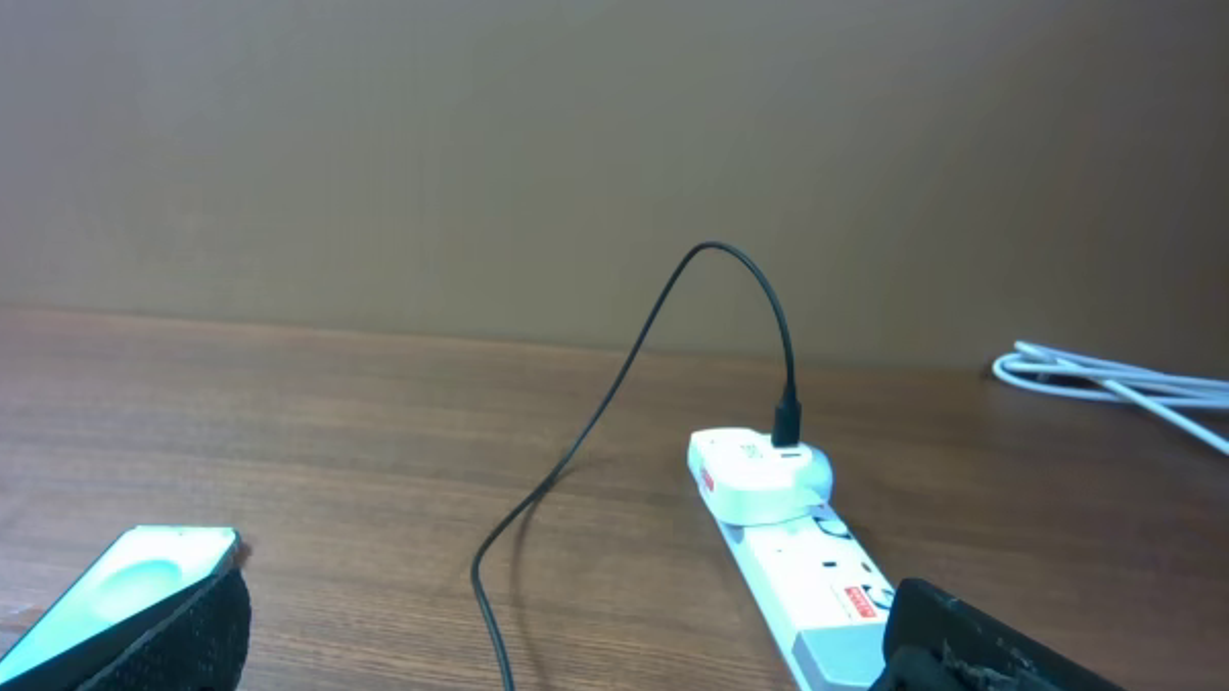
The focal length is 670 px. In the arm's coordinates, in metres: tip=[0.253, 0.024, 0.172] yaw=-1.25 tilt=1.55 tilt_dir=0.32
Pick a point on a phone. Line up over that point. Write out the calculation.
Phone: at (158, 559)
Spot straight below the gripper: below the picture
Error right in the picture ≈ -0.216 m
Error up in the picture ≈ 0.202 m
Picture right, in the arm's axes = (cos(yaw), sin(yaw)) = (cos(-1.25), sin(-1.25)) = (0.315, -0.949)
Picture up, in the arm's axes = (-sin(yaw), cos(yaw)) = (0.949, 0.315)
Move = error right · picture right + error up · picture up = -0.216 · (0.315, -0.949) + 0.202 · (0.949, 0.315) = (0.124, 0.269) m
Goal = tip + move = (0.253, 0.024) + (0.124, 0.269) = (0.377, 0.293) m
Length of the move = √(0.124² + 0.269²) = 0.296 m
Lined up already (within 0.02 m)? 0.296 ≥ 0.02, so no
